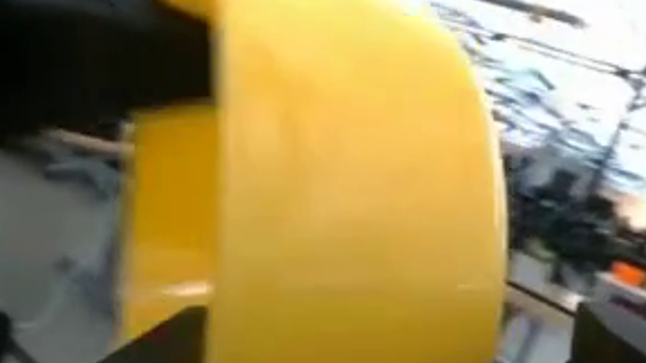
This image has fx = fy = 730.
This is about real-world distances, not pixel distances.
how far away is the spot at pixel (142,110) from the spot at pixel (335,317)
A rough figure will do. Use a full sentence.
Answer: The actual distance between the spot at pixel (335,317) and the spot at pixel (142,110) is close to 9 centimeters.
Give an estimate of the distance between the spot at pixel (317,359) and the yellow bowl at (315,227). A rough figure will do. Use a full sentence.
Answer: The direct distance between the spot at pixel (317,359) and the yellow bowl at (315,227) works out to 2 centimeters.
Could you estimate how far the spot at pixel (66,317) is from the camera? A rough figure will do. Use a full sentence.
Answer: The spot at pixel (66,317) appears at a camera distance of 313 centimeters.
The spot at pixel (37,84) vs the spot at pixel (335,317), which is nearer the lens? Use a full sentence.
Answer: Of the two, the spot at pixel (37,84) and the spot at pixel (335,317), the one nearest the camera is the spot at pixel (335,317).
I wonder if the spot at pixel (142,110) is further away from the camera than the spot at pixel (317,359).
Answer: Yes
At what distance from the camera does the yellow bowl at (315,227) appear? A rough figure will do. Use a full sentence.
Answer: Seen from the camera, the yellow bowl at (315,227) lies at a depth of 9 centimeters.
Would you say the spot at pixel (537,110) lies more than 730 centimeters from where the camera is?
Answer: No
